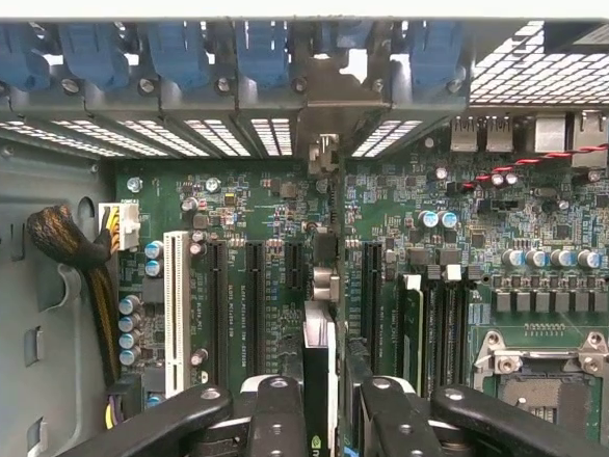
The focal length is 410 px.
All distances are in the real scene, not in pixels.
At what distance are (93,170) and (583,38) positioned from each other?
0.21 metres

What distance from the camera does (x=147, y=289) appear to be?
0.22 m

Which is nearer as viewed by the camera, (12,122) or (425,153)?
(12,122)

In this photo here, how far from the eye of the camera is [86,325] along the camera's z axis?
203 mm

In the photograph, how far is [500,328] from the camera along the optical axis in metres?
0.22

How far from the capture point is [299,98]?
0.361 ft

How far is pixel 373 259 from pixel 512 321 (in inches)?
3.36

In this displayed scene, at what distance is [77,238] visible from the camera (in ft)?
0.51

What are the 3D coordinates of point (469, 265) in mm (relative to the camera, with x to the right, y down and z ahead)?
(82, 18, 205)

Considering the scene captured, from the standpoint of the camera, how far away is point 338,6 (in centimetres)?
6.7

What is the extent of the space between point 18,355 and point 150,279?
0.07 meters

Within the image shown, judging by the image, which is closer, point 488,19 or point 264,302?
point 488,19

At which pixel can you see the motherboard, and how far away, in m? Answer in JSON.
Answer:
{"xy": [270, 224], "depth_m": 0.219}

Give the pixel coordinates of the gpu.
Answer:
[319, 365]

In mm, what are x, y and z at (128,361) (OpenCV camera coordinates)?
(-93, 71, 214)

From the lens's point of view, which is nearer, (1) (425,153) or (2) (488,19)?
(2) (488,19)

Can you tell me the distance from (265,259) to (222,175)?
0.05 meters

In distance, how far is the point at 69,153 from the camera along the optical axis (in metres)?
0.18

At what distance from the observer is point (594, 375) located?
0.22 m
